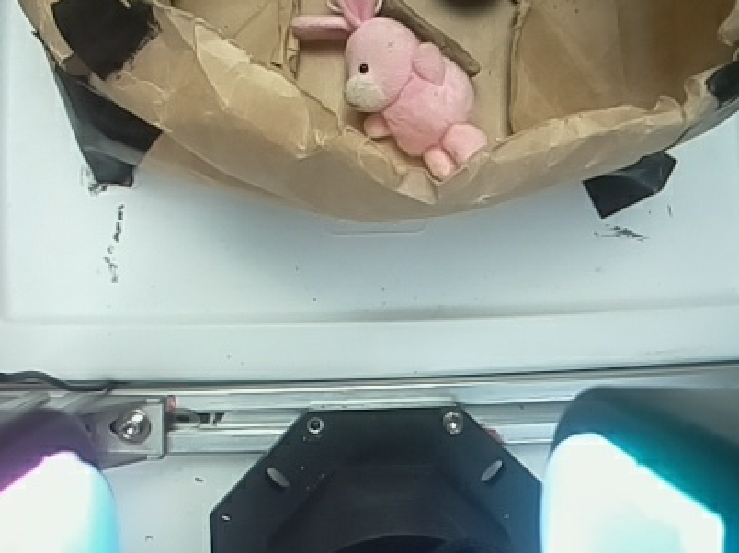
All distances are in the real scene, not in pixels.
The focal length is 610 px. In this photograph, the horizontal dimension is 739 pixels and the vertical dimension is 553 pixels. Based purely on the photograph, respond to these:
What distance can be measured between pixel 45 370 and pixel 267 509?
0.400 ft

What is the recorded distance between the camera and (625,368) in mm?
294

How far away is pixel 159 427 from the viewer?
0.269 meters

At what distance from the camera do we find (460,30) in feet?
0.934

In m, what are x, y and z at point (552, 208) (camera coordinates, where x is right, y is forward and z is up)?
(0.085, 0.288, 0.031)

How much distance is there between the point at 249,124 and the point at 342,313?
13.9cm

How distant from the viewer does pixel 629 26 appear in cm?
28.6

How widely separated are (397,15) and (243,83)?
0.132m

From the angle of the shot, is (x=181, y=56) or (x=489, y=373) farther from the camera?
(x=489, y=373)

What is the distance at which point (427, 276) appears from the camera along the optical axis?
0.284 m

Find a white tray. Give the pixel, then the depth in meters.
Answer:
(392, 259), 0.283 meters

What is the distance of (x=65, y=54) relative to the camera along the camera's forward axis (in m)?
0.164

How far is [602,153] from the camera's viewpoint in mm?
166

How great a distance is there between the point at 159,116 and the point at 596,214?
0.207 m

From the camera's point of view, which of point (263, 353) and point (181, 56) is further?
point (263, 353)

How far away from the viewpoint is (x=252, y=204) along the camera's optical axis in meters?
0.278

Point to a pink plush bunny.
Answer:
[399,76]

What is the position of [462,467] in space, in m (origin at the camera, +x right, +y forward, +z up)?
(0.039, 0.265, -0.081)

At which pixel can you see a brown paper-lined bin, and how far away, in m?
(223, 96), 0.155 m
